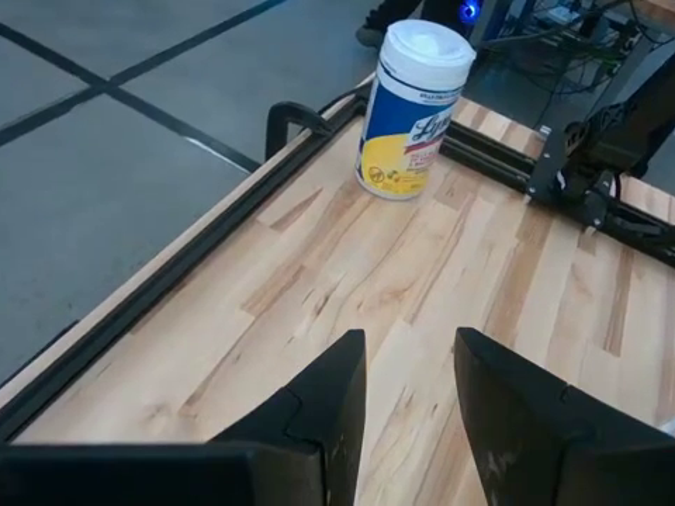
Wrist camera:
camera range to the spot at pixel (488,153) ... 74 centimetres
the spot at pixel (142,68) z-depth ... 223 centimetres
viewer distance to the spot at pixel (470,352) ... 9 centimetres
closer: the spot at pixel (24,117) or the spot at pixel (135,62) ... The spot at pixel (24,117)
